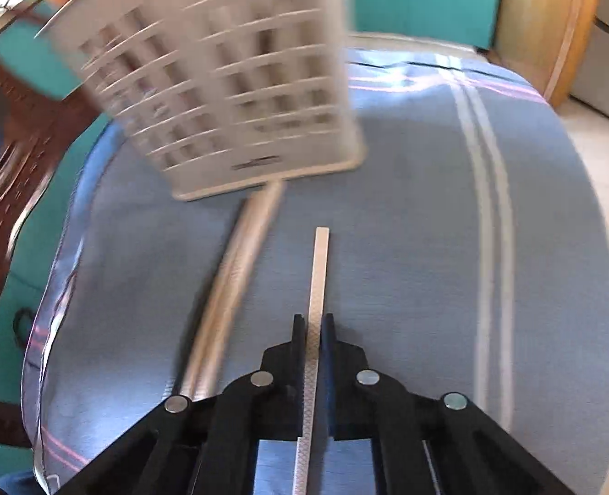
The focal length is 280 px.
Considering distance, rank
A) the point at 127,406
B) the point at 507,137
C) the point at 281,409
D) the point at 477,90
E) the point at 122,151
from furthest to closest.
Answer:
the point at 122,151, the point at 477,90, the point at 507,137, the point at 127,406, the point at 281,409

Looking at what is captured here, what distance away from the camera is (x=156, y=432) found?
54 millimetres

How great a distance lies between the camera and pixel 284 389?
0.076 metres

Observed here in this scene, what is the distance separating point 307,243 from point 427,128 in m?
0.107

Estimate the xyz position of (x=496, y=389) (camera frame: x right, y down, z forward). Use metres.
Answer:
(0.084, 0.062, 0.091)

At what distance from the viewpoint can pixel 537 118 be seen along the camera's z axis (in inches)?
5.63

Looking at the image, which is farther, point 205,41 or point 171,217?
point 171,217

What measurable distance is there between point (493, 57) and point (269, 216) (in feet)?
4.614

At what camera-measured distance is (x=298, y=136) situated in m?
0.133

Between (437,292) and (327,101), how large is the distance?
0.326 ft

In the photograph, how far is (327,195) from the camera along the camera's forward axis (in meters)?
0.153

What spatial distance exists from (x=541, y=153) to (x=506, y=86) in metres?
0.082

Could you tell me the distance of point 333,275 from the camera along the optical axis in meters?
0.133

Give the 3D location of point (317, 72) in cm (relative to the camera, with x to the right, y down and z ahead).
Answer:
(0.5, -7.2, 10.1)

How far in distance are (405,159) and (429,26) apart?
1.284 meters

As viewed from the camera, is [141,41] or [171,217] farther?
[171,217]

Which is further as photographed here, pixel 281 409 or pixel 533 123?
pixel 533 123

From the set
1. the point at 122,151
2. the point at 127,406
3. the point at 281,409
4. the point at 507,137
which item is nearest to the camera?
the point at 281,409

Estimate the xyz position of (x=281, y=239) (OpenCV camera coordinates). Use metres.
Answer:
(-0.012, -0.004, 0.148)

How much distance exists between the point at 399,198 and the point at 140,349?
0.549 ft

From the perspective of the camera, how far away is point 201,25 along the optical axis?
0.075 meters

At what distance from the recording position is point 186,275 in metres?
0.150

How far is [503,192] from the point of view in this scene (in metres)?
0.127
